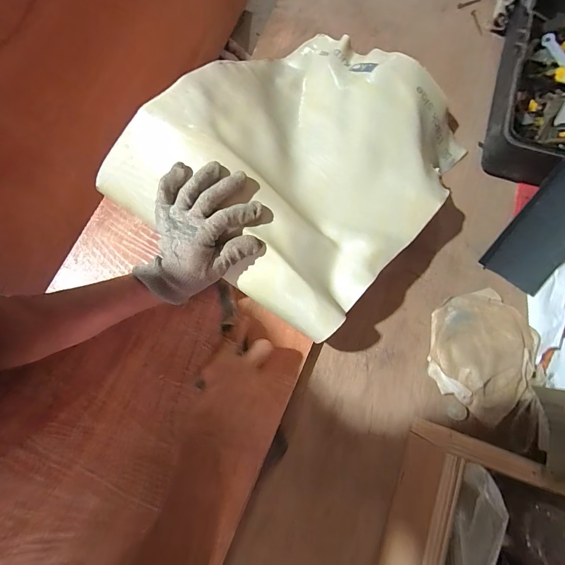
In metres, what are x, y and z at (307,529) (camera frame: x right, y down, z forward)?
(0.031, 0.305, 0.383)

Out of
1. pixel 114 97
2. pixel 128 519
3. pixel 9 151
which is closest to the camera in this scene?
pixel 128 519

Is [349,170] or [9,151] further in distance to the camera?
[9,151]

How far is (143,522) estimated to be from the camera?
1.185 feet

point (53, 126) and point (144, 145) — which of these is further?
point (53, 126)

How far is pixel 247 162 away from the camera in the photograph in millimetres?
402

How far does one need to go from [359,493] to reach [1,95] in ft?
3.616

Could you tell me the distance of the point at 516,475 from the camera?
0.306 m

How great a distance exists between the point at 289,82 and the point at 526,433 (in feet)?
1.974

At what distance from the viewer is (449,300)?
43.6 centimetres

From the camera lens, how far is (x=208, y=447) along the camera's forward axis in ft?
1.013

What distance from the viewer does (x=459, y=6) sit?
21.58 inches

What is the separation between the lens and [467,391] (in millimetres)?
398

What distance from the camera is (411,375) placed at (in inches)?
16.53

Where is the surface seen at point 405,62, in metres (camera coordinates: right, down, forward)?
(0.181, -0.323, 0.457)

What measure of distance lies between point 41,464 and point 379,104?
0.651 metres

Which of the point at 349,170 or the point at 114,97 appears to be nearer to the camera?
the point at 349,170

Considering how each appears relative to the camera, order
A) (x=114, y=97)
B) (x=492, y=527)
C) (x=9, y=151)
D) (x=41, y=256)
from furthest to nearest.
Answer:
(x=114, y=97)
(x=41, y=256)
(x=9, y=151)
(x=492, y=527)

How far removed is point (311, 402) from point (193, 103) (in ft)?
1.388

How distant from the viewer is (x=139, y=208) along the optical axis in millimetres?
420

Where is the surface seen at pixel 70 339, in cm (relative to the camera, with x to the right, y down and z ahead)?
(-25.3, 6.8, 37.0)

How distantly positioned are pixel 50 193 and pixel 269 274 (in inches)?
34.63

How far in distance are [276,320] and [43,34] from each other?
93.8 cm
